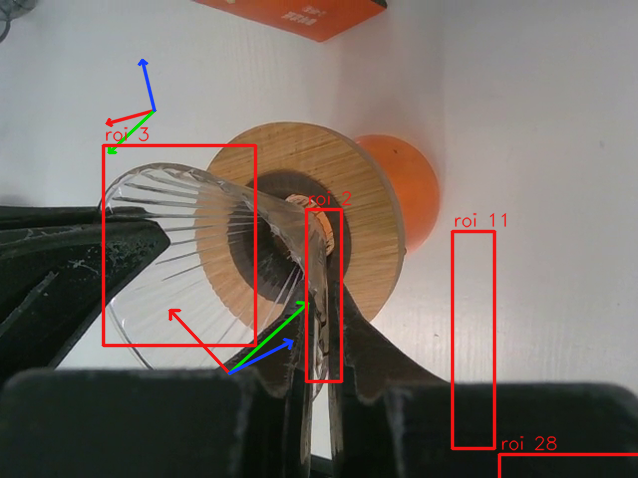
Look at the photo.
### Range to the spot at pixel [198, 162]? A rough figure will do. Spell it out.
Fourteen inches

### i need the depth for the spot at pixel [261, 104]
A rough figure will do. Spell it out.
Thirteen inches

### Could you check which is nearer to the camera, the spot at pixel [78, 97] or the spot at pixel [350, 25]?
The spot at pixel [350, 25]

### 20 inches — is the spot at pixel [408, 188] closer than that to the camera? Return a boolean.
True

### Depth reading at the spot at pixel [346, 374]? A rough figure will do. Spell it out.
Three inches

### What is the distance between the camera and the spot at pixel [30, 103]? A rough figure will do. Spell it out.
Seventeen inches

